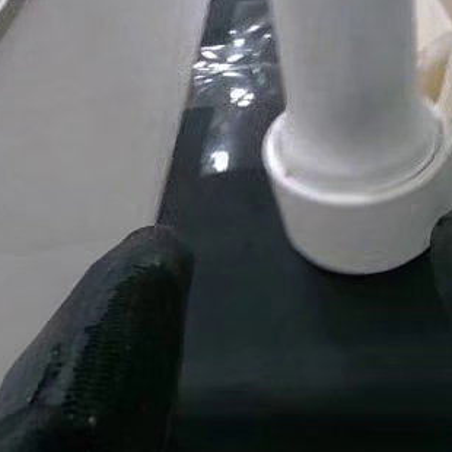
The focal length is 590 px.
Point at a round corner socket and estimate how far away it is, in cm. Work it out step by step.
Position in the image: (366, 231)
Edge pixels: (275, 192), (449, 197)
Span in the image = sqrt((449 - 275)^2 + (197 - 192)^2) = 174 px
Physical span: about 5.4 cm
Distance from the camera = focal length * physical span / span in the image = 590 * 5.4 / 174 = 18.3 cm
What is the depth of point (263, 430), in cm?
17.7
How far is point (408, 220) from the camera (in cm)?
17.5
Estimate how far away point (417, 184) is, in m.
0.169
